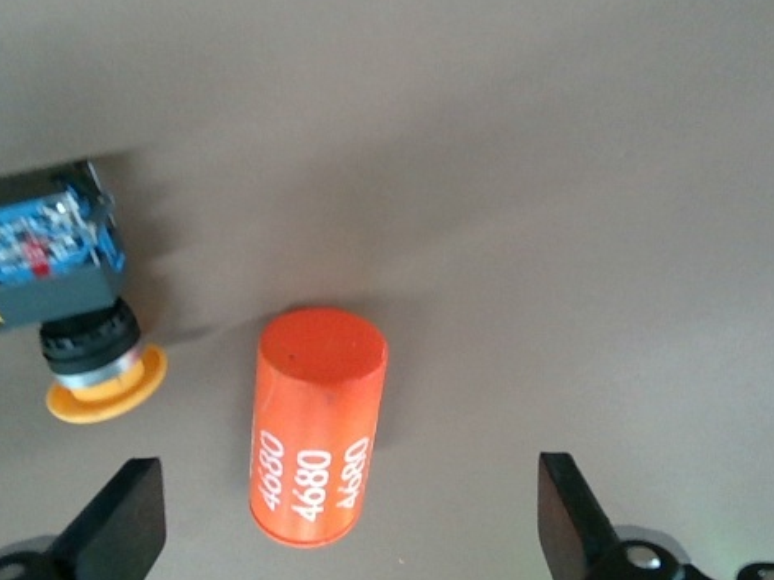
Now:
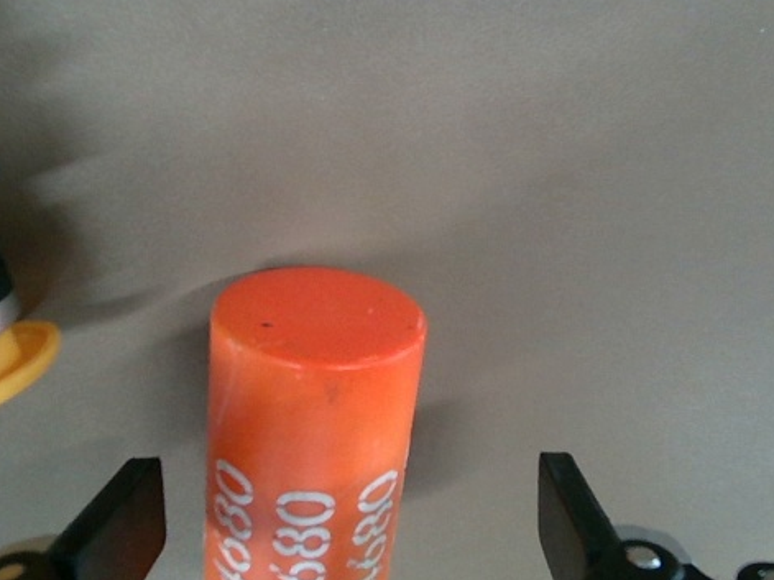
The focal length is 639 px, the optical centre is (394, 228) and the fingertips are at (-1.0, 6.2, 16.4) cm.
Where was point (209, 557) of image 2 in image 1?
[254, 484]
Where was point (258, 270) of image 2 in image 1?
[289, 310]
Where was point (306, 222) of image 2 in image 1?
[317, 281]
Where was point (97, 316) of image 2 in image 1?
[187, 337]
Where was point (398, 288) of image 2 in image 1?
[374, 325]
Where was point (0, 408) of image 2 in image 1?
[141, 403]
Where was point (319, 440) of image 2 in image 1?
[322, 424]
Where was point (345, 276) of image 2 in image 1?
[340, 318]
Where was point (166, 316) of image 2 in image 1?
[228, 337]
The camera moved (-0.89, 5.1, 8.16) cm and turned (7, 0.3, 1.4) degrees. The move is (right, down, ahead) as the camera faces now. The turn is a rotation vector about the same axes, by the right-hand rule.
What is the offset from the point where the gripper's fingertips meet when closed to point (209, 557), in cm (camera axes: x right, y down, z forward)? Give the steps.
In image 1: (254, 484)
Lens distortion: small
Without the rotation = (254, 484) rotated by (-7, -0.3, -1.4) degrees = (250, 584)
Disparity in x = 250 - 209 = 41 px
Pixels from centre = 250 - 394 = -144 px
Depth = (focal length * move right - pixels from centre * move ahead) / disparity = (639 * (-0.89) - (-144) * 8.16) / 41 = (-568.71 - (-1175.04)) / 41 = 606.33 / 41 = 14.8 cm
Right of the camera ≈ -4.4 cm
Down from the camera ≈ 7.7 cm
From the fingertips = (right, down, depth) - fingertips = (-4.4, 7.7, 14.8) - (-1.0, 6.2, 16.4) = (-3.4, 1.5, -1.6) cm
Would closing now pinch that exact spot? maybe
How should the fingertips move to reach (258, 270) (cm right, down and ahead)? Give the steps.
In image 1: (289, 310)
Lens distortion: small
Without the rotation = (289, 310) rotated by (-7, -0.3, -1.4) degrees = (286, 394)
Disparity in y = 394 - 270 = 124 px
Pixels from centre = 394 - 228 = 166 px
Depth = (focal length * move down - pixels from centre * move ahead) / disparity = (639 * 5.1 - 166 * 8.16) / 124 = (3258.9 - 1354.56) / 124 = 1904.34 / 124 = 15.4 cm
Right of the camera = (x - centre x) * depth / focal length = (258 - 394) * 15.4 / 639 = -3.3 cm
Down from the camera = (y - centre y) * depth / focal length = (270 - 228) * 15.4 / 639 = 1.0 cm
From the fingertips = (right, down, depth) - fingertips = (-3.3, 1.0, 15.4) - (-1.0, 6.2, 16.4) = (-2.3, -5.2, -1.0) cm
Would closing now pinch that exact spot? no
